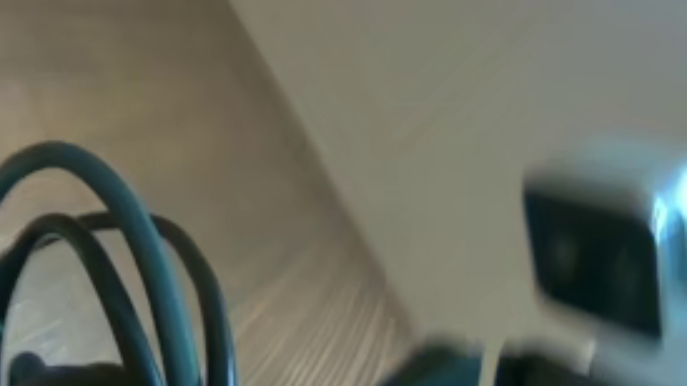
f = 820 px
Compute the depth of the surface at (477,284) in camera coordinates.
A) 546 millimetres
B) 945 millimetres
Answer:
B
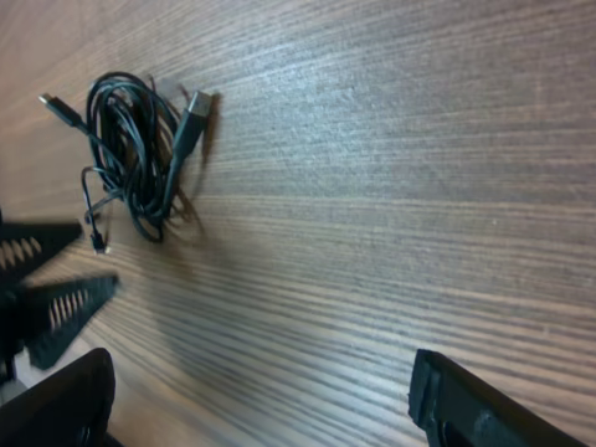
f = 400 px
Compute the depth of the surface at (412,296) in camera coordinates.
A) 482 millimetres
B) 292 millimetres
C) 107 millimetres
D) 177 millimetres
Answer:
D
